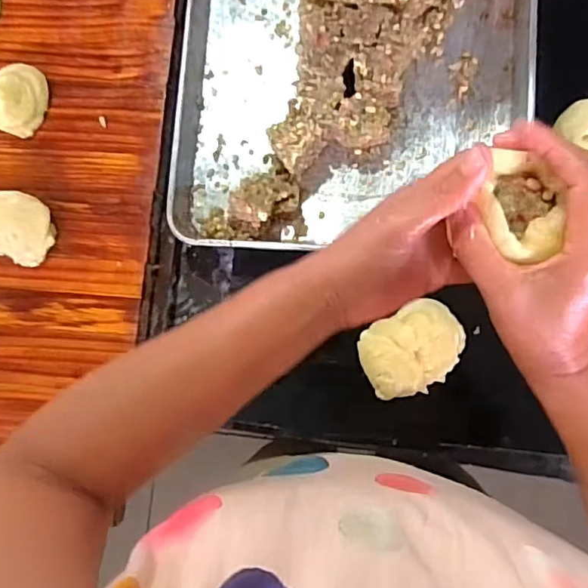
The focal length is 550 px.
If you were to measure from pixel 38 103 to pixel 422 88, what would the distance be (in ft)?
1.500

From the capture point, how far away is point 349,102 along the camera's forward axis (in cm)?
61.0

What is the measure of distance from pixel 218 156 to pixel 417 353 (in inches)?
13.23

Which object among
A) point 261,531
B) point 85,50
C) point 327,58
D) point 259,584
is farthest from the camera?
point 85,50

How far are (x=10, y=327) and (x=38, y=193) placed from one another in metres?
0.159

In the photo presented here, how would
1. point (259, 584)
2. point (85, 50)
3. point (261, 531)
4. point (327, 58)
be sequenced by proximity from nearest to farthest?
point (259, 584), point (261, 531), point (327, 58), point (85, 50)

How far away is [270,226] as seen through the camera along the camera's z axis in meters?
0.649

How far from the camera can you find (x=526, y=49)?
2.002ft

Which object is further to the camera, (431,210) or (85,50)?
(85,50)

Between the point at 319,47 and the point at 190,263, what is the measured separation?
0.296m

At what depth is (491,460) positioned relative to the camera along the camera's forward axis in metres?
0.643

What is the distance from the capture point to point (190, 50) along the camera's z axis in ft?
2.145

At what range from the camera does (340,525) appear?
0.910ft

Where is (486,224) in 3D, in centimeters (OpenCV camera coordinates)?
(10.5, -3.8, 29.3)

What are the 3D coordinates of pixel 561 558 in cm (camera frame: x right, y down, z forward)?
(14.1, 13.9, 28.4)

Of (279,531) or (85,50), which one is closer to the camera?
(279,531)

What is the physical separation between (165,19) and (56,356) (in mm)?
425

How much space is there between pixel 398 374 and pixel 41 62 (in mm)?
562

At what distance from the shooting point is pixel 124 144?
0.663 metres

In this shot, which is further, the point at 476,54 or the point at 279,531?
the point at 476,54

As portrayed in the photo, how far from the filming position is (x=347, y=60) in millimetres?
616

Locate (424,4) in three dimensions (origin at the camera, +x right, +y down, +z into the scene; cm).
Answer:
(15.5, -34.1, 63.9)

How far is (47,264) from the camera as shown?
648 millimetres
